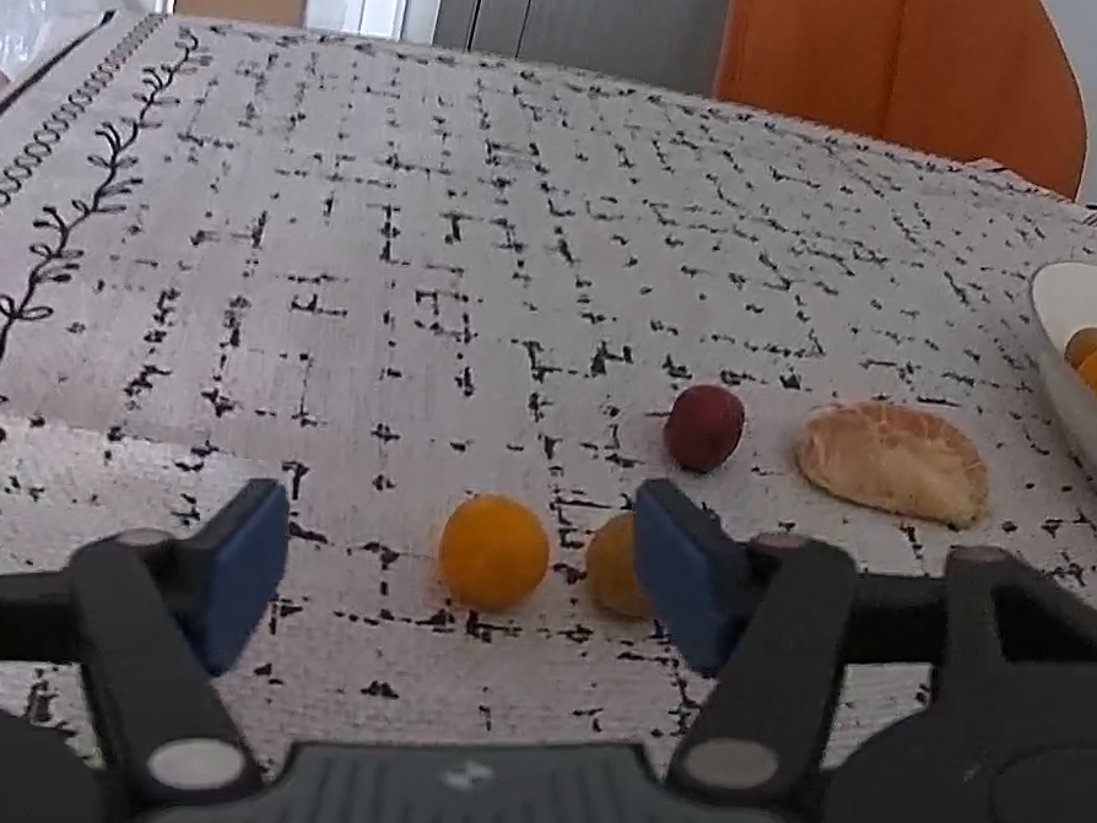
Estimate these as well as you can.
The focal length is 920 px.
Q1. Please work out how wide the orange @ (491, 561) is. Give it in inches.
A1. 1.0 in

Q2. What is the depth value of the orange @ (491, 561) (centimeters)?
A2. 19.0 cm

